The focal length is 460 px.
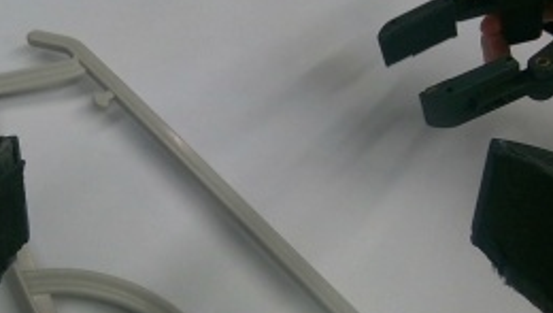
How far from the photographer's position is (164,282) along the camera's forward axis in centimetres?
19.4

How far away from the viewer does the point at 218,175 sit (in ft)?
0.780

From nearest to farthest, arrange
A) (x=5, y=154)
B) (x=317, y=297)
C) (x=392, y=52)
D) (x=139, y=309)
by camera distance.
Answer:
(x=5, y=154)
(x=139, y=309)
(x=317, y=297)
(x=392, y=52)

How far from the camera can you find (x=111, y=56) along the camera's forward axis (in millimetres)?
262

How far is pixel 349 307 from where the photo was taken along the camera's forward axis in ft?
0.721

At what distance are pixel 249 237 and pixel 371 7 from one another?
26.2 centimetres

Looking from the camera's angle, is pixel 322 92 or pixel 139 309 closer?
pixel 139 309

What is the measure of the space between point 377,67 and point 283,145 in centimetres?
12.3

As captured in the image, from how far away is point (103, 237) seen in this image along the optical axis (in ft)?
0.641

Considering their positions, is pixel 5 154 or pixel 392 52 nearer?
pixel 5 154

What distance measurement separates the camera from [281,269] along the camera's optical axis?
21.8cm

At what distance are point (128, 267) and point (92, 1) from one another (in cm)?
18.6

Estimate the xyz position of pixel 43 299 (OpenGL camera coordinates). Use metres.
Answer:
(-0.089, -0.055, -0.170)

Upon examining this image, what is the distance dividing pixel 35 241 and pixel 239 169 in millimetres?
106

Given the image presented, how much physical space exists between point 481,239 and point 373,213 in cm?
16.6

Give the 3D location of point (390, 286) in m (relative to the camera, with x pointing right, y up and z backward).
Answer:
(0.053, -0.062, -0.236)

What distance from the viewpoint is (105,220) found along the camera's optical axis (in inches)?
7.90

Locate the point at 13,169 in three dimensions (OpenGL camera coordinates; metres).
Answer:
(-0.049, -0.003, -0.081)

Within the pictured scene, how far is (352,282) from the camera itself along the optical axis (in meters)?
0.230

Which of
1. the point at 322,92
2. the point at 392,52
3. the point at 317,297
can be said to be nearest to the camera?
the point at 317,297

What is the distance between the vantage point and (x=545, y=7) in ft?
0.815

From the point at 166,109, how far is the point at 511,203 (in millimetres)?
196

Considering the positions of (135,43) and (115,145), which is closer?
(115,145)
